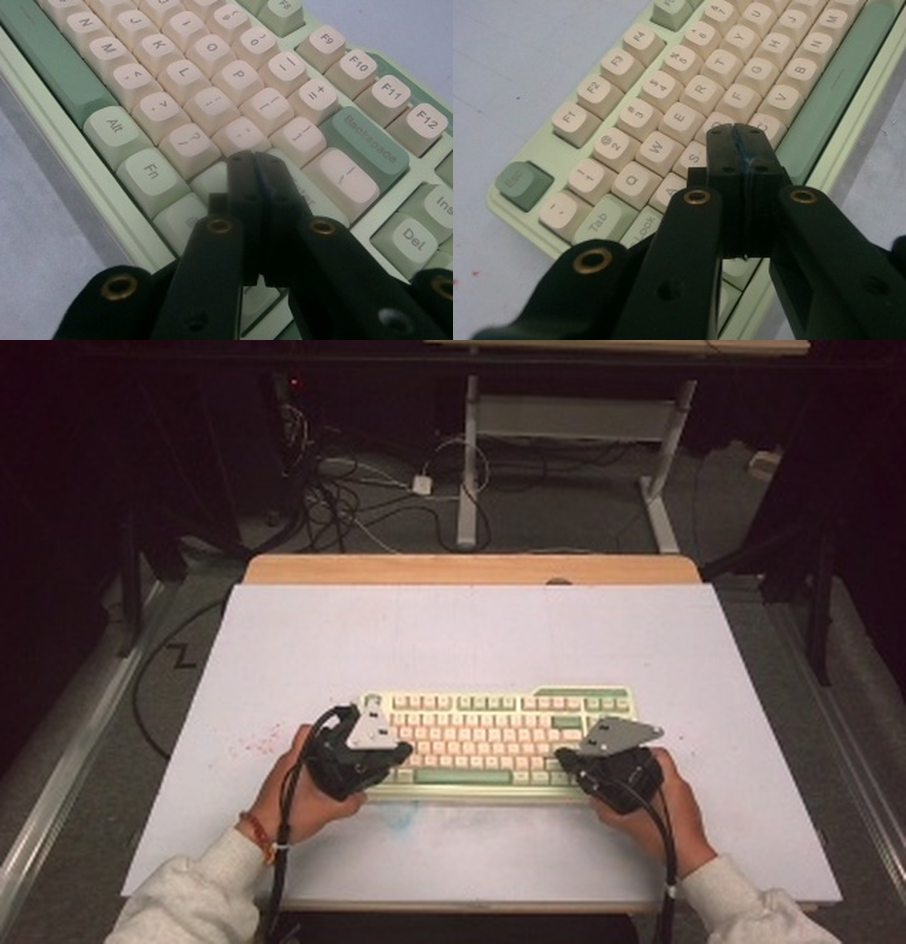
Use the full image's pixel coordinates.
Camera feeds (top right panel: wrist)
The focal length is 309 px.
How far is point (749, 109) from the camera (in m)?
0.148
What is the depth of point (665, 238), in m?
0.064
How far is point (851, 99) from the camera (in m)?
0.154
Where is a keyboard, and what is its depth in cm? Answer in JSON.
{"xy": [699, 92], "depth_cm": 15.3}
